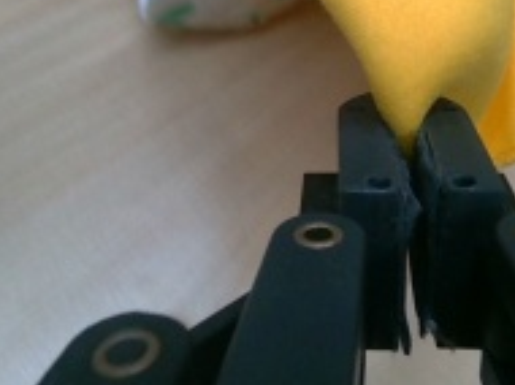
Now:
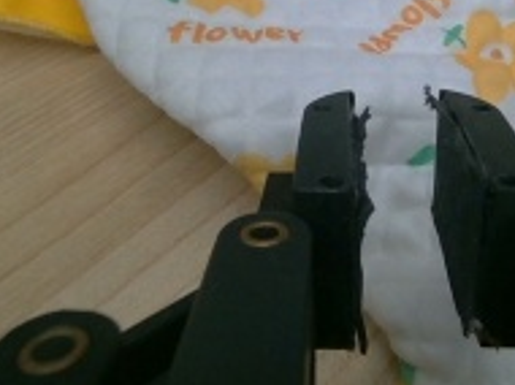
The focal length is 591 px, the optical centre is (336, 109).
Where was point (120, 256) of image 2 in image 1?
[50, 14]
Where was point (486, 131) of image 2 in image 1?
on the gripper
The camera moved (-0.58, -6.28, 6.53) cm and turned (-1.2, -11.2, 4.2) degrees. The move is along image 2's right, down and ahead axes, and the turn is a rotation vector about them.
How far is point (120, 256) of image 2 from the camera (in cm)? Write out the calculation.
Match in image 1: (50, 14)
Lens distortion: small
Without the rotation = (50, 14) rotated by (1.2, 11.2, -4.2) degrees = (175, 24)
Parallax in y = 24 - 256 = -232 px
Pixels from centre = 24 - 109 = -85 px
Depth = (focal length * move down - pixels from centre * move ahead) / parallax = (591 * (-6.28) - (-85) * 6.53) / (-232) = (-3711.48 - (-555.05)) / (-232) = -3156.43 / (-232) = 13.6 cm
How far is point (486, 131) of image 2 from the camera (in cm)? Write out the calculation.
Match in image 1: it moves with the camera, so can't triangulate
Depth: about 8.7 cm
